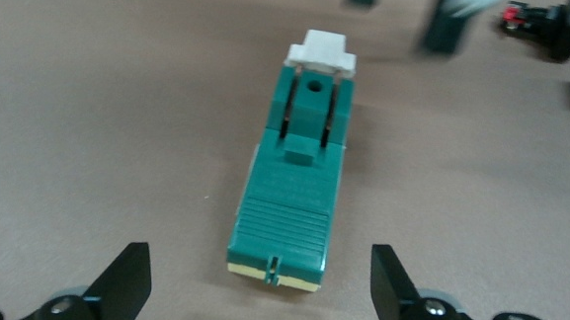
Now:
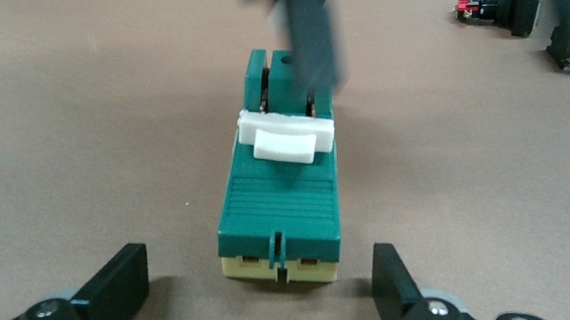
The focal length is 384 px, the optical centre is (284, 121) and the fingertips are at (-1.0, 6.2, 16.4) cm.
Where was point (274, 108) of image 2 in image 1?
[293, 128]
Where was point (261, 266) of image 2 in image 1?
[260, 272]
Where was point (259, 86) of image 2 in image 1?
[283, 109]
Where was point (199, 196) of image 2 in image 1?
[218, 191]
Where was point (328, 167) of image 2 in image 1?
[327, 201]
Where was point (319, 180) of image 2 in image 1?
[317, 212]
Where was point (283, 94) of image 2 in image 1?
[303, 118]
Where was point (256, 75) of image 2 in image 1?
[281, 100]
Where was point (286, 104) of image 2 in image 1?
[306, 126]
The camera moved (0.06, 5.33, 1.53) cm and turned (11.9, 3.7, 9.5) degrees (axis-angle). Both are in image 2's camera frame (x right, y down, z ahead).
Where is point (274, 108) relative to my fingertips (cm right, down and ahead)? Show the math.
Same point in image 1: (293, 128)
Lens distortion: small
With the camera's turn undone = (293, 128) rotated by (-11.9, -3.7, -9.5) degrees = (276, 209)
Shift in y = 209 - 108 = 101 px
Pixels from centre = 209 - 121 = 88 px
Depth = (focal length * move down - pixels from centre * move ahead) / shift = (384 * 5.33 - 88 * 1.53) / 101 = (2046.72 - 134.64) / 101 = 1912.08 / 101 = 18.9 cm
Right of the camera = (x - centre x) * depth / focal length = (274 - 284) * 18.9 / 384 = -0.5 cm
Down from the camera = (y - centre y) * depth / focal length = (108 - 121) * 18.9 / 384 = -0.6 cm
From the fingertips = (right, down, depth) - fingertips = (-0.5, -0.6, 18.9) - (-1.0, 6.2, 16.4) = (0.5, -6.8, 2.5) cm
Would the fingertips close on that exact spot? no
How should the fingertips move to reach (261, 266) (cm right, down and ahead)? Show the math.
Same point in image 1: (260, 272)
Lens distortion: small
With the camera's turn undone = (260, 272) rotated by (-11.9, -3.7, -9.5) degrees = (266, 379)
Shift in y = 379 - 266 = 113 px
Pixels from centre = 379 - 121 = 258 px
Depth = (focal length * move down - pixels from centre * move ahead) / shift = (384 * 5.33 - 258 * 1.53) / 113 = (2046.72 - 394.74) / 113 = 1651.98 / 113 = 14.6 cm
Right of the camera = (x - centre x) * depth / focal length = (261 - 284) * 14.6 / 384 = -0.9 cm
Down from the camera = (y - centre y) * depth / focal length = (266 - 121) * 14.6 / 384 = 5.5 cm
From the fingertips = (right, down, depth) - fingertips = (-0.9, 5.5, 14.6) - (-1.0, 6.2, 16.4) = (0.1, -0.7, -1.8) cm
Would the fingertips close on that exact spot? yes
